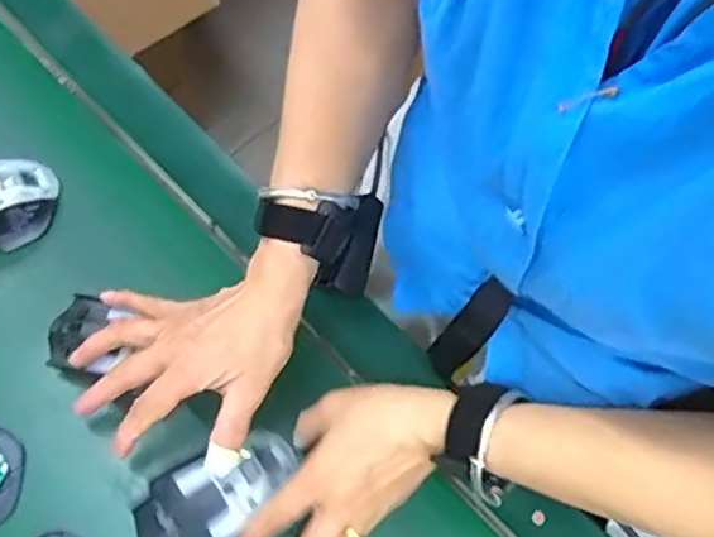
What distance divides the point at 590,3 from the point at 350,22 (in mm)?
209

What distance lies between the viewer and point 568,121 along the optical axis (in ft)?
0.746

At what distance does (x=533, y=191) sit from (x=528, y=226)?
0.061 ft

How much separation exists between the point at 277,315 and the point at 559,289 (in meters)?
0.201

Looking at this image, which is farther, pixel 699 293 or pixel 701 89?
pixel 699 293

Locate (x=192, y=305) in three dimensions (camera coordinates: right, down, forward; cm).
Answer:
(-11.1, 2.5, 46.6)

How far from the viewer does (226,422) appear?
1.381ft

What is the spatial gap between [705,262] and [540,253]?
2.43 inches

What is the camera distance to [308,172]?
424 mm

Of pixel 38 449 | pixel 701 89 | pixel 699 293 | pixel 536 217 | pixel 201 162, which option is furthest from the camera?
pixel 201 162

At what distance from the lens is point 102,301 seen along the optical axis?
1.585ft

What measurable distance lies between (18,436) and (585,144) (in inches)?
16.79

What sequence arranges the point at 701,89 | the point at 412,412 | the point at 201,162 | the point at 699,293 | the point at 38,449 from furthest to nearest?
the point at 201,162, the point at 38,449, the point at 412,412, the point at 699,293, the point at 701,89

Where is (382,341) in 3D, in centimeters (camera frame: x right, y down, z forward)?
(1.7, 5.4, 51.4)

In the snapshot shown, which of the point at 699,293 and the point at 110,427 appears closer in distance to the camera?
the point at 699,293

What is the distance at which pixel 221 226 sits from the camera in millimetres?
560

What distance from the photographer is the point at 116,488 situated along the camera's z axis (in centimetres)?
46.2

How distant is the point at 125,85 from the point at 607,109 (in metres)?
0.470

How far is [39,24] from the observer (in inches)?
23.56

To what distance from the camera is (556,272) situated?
0.875 ft

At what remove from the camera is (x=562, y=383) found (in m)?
0.386

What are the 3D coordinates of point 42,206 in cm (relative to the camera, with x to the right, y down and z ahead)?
(-24.7, -4.9, 53.7)

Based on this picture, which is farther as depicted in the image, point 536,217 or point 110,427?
point 110,427
